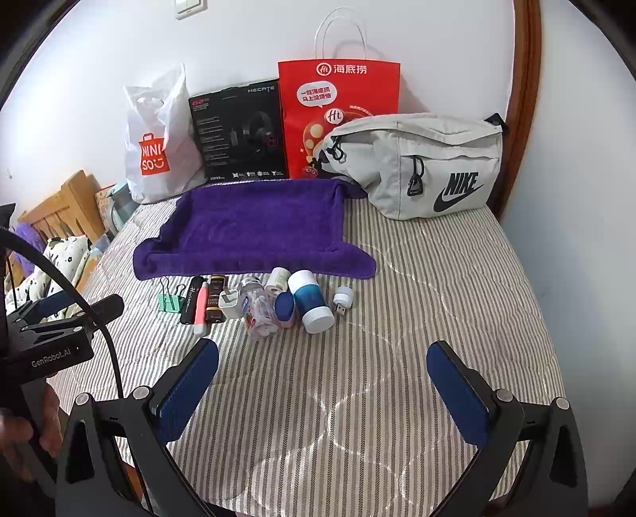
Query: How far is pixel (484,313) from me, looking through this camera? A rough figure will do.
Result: about 11 inches
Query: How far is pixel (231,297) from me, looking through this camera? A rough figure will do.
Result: about 12 inches
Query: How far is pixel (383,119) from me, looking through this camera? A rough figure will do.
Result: about 12 inches
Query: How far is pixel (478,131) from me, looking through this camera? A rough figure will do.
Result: about 14 inches
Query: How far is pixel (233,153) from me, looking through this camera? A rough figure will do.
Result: about 19 inches
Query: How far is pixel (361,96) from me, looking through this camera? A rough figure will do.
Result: about 15 inches
